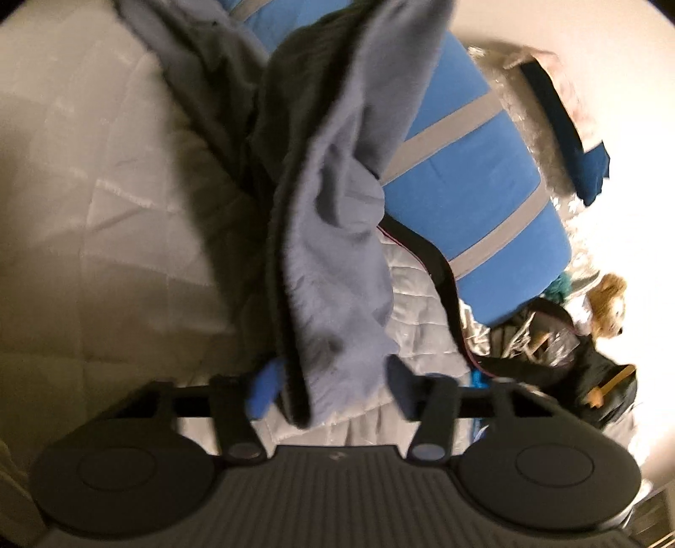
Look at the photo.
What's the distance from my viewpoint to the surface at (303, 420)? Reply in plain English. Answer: In this image, the depth of the surface at (303, 420) is roughly 15.6 cm.
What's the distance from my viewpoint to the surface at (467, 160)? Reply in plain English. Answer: In this image, the depth of the surface at (467, 160) is roughly 47.1 cm.
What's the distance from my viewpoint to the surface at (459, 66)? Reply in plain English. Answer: In this image, the depth of the surface at (459, 66) is roughly 42.6 cm.
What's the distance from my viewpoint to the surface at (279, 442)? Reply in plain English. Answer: In this image, the depth of the surface at (279, 442) is roughly 14.6 cm.
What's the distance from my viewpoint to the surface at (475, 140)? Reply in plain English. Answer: In this image, the depth of the surface at (475, 140) is roughly 46.2 cm.
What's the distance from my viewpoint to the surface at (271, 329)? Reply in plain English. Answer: In this image, the depth of the surface at (271, 329) is roughly 18.3 cm.
